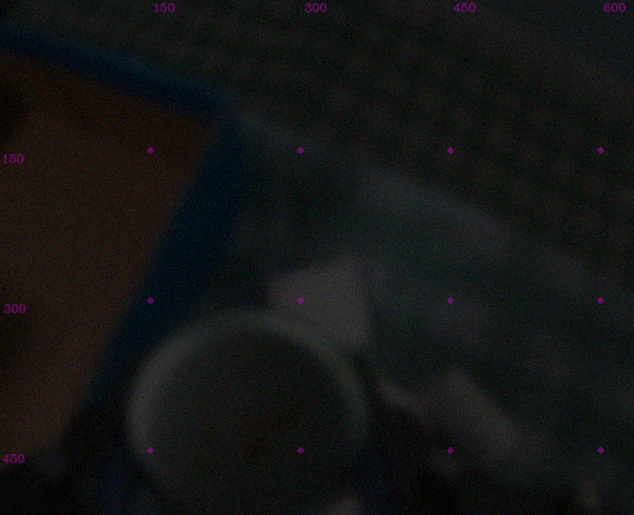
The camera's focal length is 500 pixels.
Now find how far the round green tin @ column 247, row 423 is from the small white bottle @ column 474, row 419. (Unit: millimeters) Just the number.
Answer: 206
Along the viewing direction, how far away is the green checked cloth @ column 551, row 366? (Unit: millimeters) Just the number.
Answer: 295
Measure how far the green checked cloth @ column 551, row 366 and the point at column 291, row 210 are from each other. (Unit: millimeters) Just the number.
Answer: 196
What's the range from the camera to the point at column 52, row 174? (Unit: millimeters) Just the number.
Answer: 304
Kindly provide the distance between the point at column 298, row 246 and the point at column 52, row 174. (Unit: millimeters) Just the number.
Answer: 175
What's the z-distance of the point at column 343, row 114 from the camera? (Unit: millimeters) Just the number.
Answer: 699
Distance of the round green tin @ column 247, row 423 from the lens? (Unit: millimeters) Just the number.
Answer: 84
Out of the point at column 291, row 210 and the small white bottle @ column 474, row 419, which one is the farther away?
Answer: point at column 291, row 210
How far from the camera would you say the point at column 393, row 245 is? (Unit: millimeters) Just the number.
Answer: 307
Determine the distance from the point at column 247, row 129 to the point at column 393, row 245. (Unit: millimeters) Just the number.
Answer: 120
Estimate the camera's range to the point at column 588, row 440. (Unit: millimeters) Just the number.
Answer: 284
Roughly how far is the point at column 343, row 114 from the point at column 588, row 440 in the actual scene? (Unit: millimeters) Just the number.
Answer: 546
